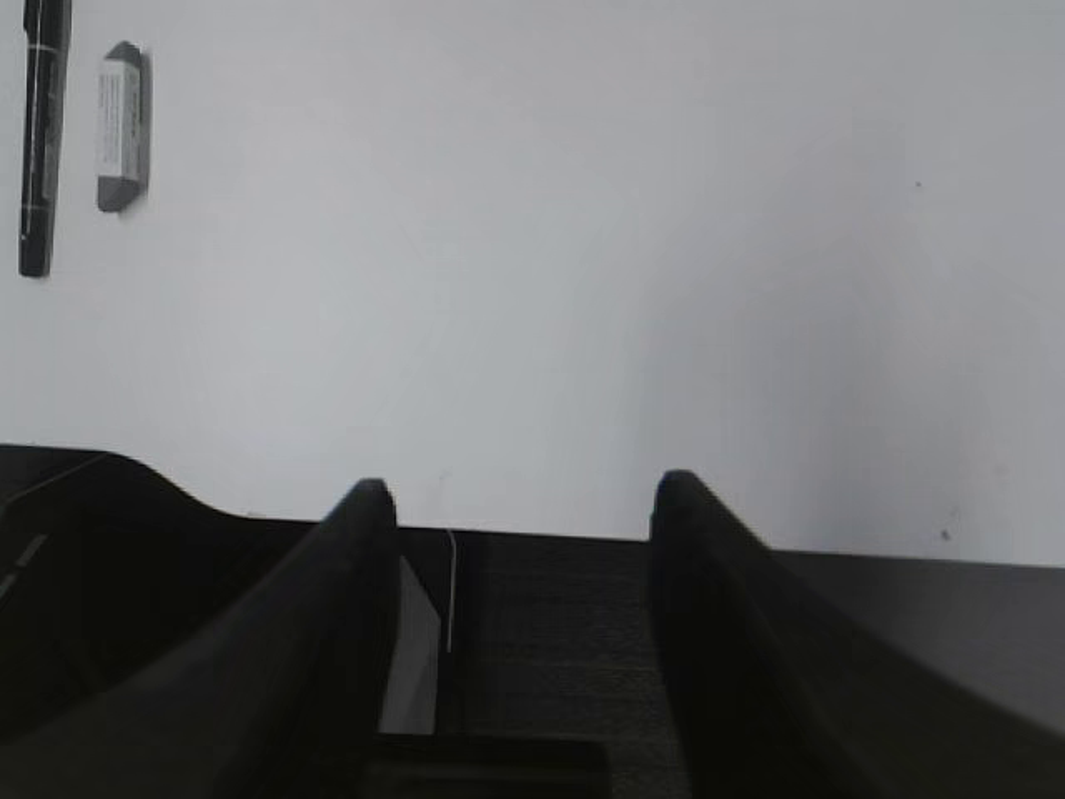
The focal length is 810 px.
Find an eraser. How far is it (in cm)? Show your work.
Pixel: (117, 125)
Edges: (123, 42), (123, 210)
Apparent size = 210 - 42 = 168 px
Real size ~ 6.3 cm
Distance from the camera = focal length * real size / apparent size = 810 * 6.3 / 168 = 30.4 cm
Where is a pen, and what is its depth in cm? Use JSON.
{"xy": [37, 135], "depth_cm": 31.8}
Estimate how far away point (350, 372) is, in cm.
33.5
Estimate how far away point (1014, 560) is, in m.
0.347
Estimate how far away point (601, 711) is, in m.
0.944
